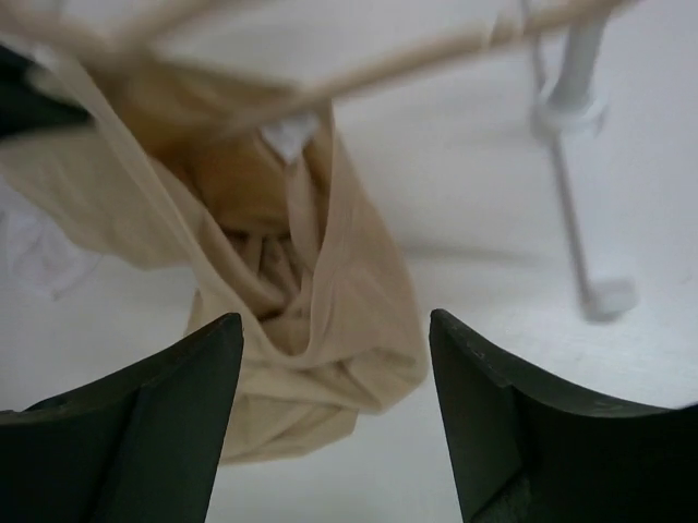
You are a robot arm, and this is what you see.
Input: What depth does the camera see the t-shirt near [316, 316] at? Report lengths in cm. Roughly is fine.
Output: 30
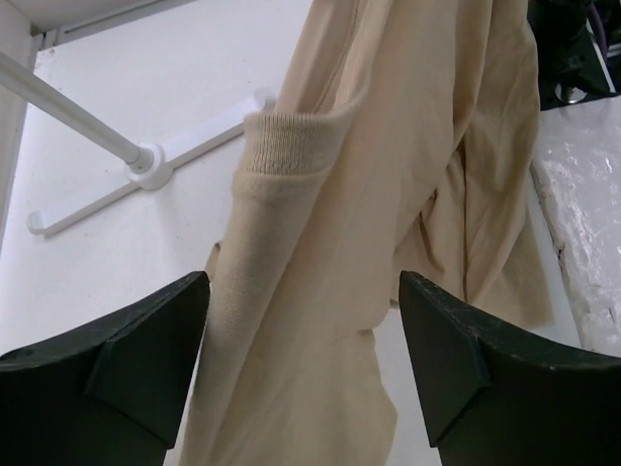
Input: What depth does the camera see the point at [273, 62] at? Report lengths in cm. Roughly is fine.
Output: 53
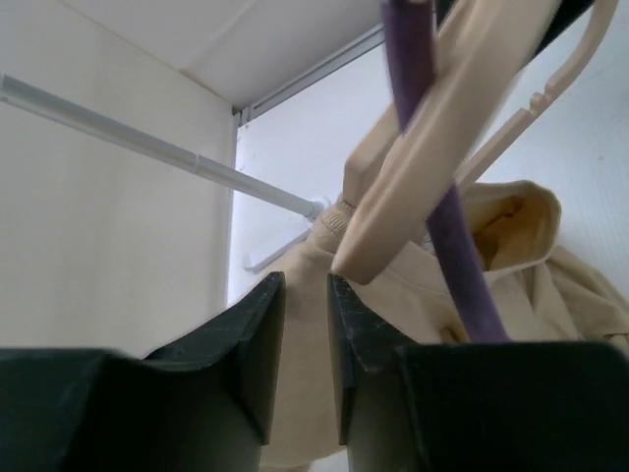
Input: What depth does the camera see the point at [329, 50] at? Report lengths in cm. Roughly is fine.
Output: 77
